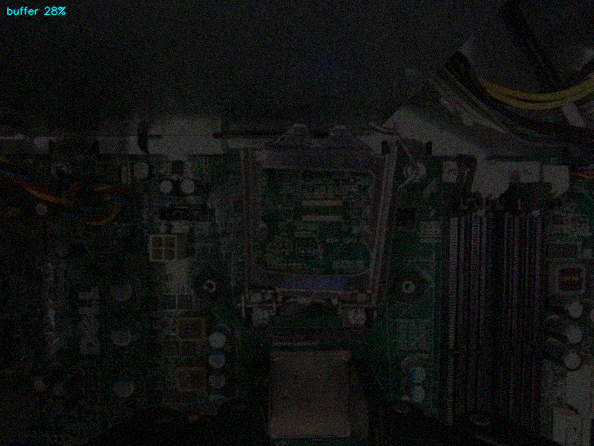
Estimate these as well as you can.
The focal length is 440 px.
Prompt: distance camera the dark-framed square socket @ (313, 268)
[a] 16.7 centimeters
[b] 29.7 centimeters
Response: a

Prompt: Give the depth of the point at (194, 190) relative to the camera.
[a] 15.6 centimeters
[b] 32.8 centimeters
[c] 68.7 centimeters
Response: a

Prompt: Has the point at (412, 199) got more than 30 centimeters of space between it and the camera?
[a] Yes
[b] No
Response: b

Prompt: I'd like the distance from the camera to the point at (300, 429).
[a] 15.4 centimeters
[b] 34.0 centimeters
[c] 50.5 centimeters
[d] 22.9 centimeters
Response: a

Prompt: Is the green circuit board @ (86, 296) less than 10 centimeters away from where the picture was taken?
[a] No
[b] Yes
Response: a

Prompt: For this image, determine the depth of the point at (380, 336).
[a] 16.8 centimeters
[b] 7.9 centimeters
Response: a

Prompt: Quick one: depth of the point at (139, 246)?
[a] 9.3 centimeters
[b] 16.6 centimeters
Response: b

